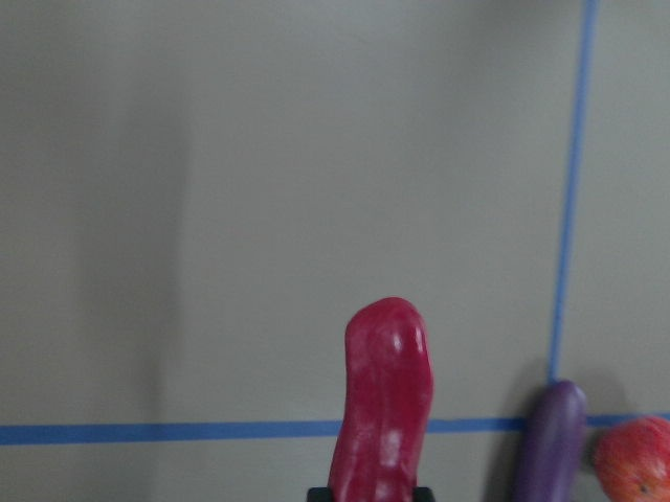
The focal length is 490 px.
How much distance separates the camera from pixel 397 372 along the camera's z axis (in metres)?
0.138

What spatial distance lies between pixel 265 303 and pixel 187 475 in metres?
0.104

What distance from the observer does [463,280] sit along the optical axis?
334 millimetres

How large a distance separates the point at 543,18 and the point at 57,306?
358 mm

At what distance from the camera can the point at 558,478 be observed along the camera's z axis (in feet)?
1.092

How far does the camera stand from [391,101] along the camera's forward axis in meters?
0.300

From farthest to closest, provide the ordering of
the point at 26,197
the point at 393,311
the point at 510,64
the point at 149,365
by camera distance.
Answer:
1. the point at 510,64
2. the point at 149,365
3. the point at 26,197
4. the point at 393,311

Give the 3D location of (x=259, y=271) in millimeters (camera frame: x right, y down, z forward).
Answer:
(-43, 10, 277)

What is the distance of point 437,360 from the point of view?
0.332 meters

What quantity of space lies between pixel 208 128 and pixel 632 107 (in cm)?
33.4

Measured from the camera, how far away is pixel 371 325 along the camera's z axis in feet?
0.465

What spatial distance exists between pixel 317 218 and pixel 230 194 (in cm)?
5.3

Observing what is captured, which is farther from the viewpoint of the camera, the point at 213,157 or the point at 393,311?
the point at 213,157

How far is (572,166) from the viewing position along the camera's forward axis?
36.5 centimetres

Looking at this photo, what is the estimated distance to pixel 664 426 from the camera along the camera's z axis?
357mm

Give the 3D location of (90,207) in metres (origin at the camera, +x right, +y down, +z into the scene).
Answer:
(-0.121, -0.023, 0.241)

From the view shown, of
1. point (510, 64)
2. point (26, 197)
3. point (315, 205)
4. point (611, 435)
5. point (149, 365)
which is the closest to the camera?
point (26, 197)

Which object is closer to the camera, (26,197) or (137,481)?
(26,197)

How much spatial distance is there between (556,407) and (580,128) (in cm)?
20.6

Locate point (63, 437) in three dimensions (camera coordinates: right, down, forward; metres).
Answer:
(-0.137, 0.093, 0.244)

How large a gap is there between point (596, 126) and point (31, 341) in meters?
0.399

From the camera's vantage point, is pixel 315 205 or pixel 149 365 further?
pixel 315 205

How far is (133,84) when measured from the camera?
0.244m
